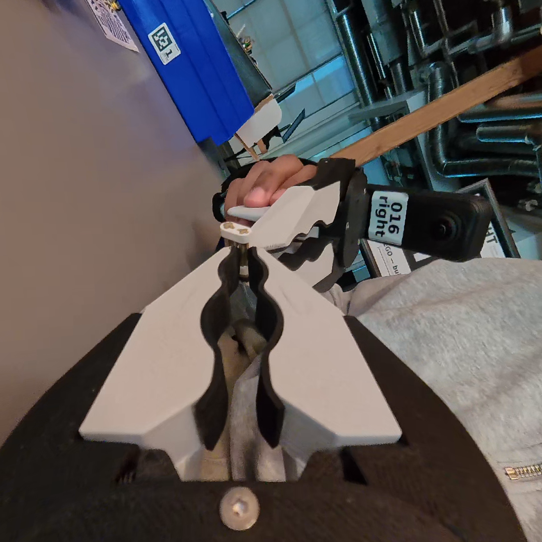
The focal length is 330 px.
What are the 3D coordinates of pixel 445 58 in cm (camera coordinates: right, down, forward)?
(181.7, -224.1, 377.5)

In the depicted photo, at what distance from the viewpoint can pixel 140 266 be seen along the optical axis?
0.646ft

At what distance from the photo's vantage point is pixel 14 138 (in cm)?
14.3

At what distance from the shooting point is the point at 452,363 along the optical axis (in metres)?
0.260

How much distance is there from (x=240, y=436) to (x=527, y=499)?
163mm

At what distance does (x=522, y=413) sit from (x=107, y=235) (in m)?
0.278

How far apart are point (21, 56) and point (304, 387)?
0.751ft

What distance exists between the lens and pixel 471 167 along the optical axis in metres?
3.687

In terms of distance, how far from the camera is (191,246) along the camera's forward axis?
301mm

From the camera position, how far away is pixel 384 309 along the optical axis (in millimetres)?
329

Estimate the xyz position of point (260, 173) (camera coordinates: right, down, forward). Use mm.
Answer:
(-10, -73, 251)

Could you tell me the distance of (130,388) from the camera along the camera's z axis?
0.070 m

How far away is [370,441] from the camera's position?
0.211ft

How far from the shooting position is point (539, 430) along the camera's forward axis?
0.214 metres

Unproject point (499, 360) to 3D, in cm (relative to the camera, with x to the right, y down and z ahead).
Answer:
(16.5, 6.7, 25.4)

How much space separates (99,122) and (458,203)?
9.99 inches
